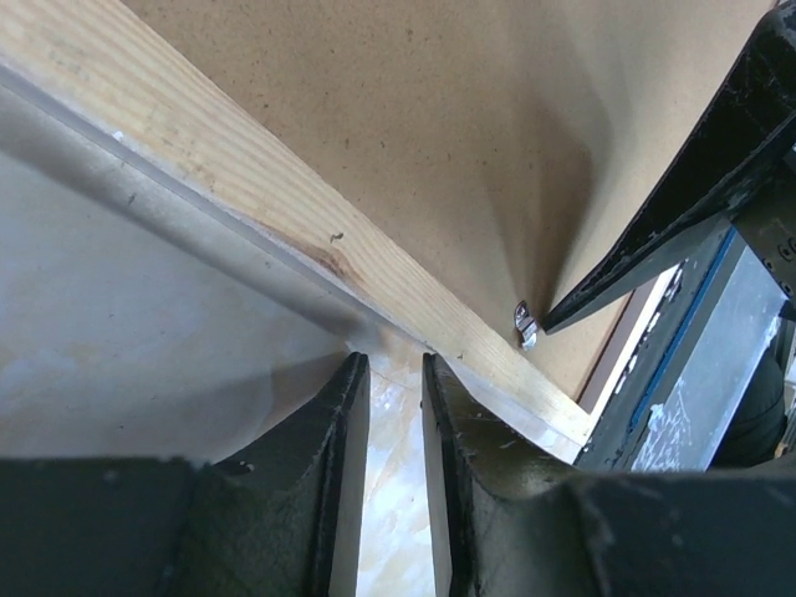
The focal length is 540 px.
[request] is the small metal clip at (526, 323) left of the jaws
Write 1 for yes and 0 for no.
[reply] 0
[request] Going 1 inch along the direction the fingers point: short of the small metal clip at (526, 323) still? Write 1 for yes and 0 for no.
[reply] 1
